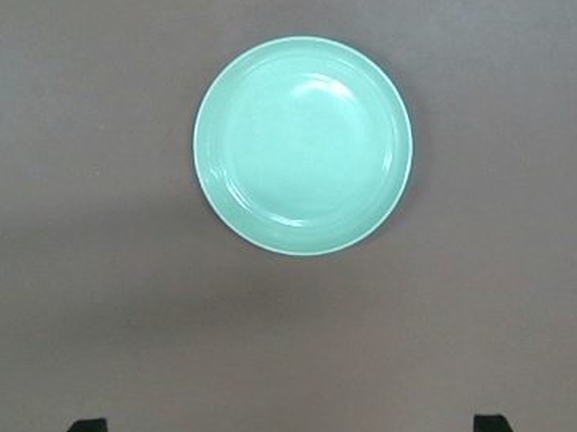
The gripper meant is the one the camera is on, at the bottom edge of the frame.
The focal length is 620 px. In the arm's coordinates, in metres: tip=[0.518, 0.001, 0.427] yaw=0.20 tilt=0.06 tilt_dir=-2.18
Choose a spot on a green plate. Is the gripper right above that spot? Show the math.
Green plate: pixel (302, 129)
Spot straight below the gripper: (336, 194)
Error right in the image ≈ -0.032 m
Error up in the image ≈ 0.060 m
Image right, in the arm's axes = (cos(yaw), sin(yaw)) = (cos(0.20), sin(0.20)) = (0.980, 0.199)
Image up, in the arm's axes = (-sin(yaw), cos(yaw)) = (-0.199, 0.980)
Move = error right × image right + error up × image up = -0.032 × (0.980, 0.199) + 0.060 × (-0.199, 0.980) = (-0.043, 0.052) m
Target = tip + move = (0.518, 0.001) + (-0.043, 0.052) = (0.475, 0.053) m
Length of the move = √((-0.043)² + 0.052²) = 0.067 m
Lined up (within 0.02 m)? 0.067 ≥ 0.02, so no
